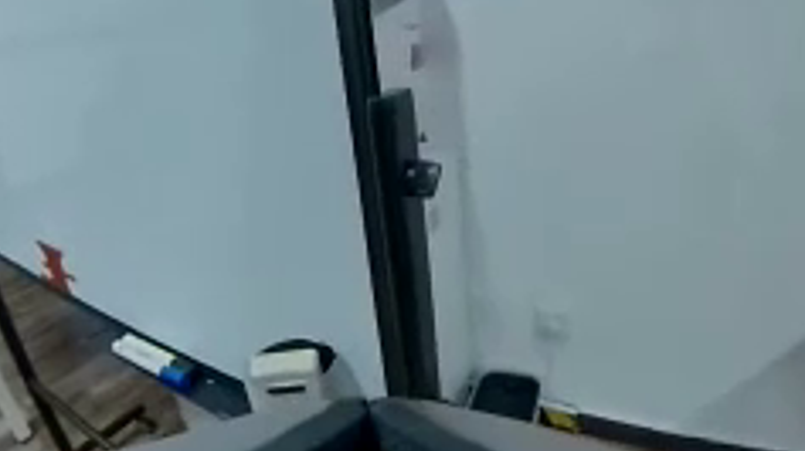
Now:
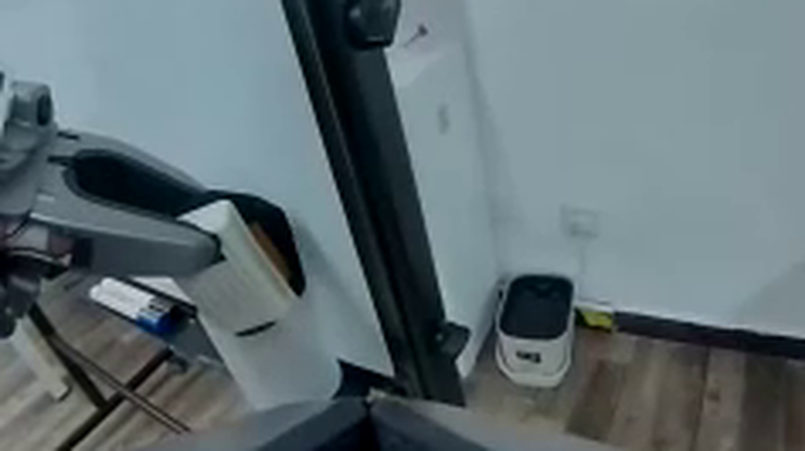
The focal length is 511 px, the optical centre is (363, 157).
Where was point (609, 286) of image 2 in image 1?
[573, 388]
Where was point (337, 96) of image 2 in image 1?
[391, 240]
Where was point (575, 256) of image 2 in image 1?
[544, 357]
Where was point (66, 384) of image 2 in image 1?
[31, 427]
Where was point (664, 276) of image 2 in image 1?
[626, 383]
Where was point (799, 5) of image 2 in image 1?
[763, 146]
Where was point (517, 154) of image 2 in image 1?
[499, 258]
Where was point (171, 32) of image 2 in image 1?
[254, 154]
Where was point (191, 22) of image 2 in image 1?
[275, 151]
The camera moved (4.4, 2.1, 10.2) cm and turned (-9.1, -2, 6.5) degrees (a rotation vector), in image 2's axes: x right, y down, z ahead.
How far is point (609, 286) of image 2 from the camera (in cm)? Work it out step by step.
In image 1: (573, 388)
Lens distortion: too large to triangulate
Depth: about 128.6 cm
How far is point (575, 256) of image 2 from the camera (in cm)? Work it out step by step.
In image 1: (544, 357)
Lens distortion: too large to triangulate
Depth: about 130.2 cm
